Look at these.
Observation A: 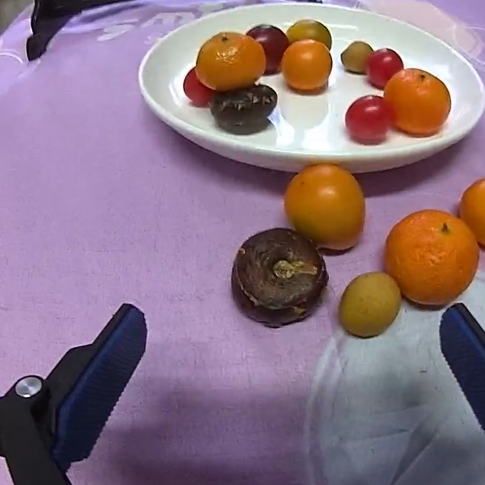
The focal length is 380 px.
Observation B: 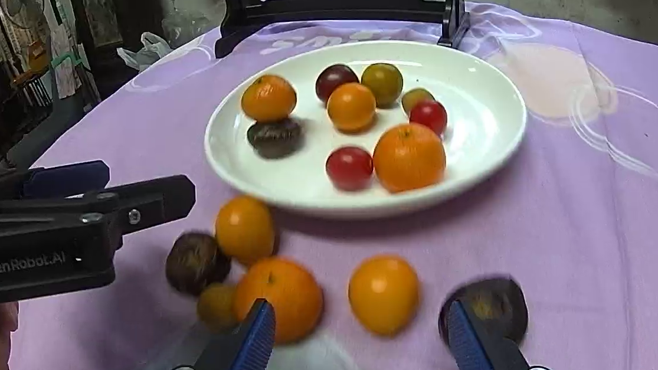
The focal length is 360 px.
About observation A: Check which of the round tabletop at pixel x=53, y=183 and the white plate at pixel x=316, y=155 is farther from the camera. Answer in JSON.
{"value": "round tabletop"}

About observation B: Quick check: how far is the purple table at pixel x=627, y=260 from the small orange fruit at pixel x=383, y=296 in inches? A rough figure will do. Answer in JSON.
{"value_in": 6}

